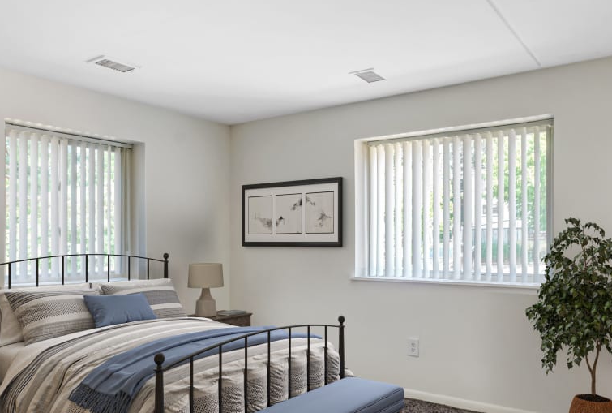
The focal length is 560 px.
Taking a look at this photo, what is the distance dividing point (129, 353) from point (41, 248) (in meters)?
1.69

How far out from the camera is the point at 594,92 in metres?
3.79

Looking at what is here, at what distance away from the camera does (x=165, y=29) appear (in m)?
3.11

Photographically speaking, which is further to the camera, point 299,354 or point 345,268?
point 345,268

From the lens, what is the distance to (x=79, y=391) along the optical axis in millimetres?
2647

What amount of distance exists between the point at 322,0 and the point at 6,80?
7.77 ft

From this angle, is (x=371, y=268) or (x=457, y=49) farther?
(x=371, y=268)

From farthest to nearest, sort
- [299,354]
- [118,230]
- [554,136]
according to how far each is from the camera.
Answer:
1. [118,230]
2. [554,136]
3. [299,354]

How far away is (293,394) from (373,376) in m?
1.65

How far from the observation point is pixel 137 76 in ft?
13.0

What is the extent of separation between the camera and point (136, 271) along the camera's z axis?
15.5 feet

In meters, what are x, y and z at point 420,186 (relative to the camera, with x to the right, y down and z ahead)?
(0.93, -0.17, 4.64)

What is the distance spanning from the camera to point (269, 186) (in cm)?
530

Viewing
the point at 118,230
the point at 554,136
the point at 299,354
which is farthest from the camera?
the point at 118,230

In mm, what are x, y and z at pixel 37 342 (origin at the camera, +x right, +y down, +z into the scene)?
(-1623, 819, 3255)

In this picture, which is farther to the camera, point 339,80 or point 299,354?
point 339,80

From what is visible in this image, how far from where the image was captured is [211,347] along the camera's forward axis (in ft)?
8.61

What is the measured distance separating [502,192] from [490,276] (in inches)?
24.9

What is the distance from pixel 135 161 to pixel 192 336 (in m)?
2.12

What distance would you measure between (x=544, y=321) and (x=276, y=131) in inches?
114

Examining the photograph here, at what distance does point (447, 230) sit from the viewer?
4.49 metres

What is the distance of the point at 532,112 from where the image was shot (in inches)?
158

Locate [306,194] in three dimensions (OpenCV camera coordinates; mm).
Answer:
(4, -110, 5068)
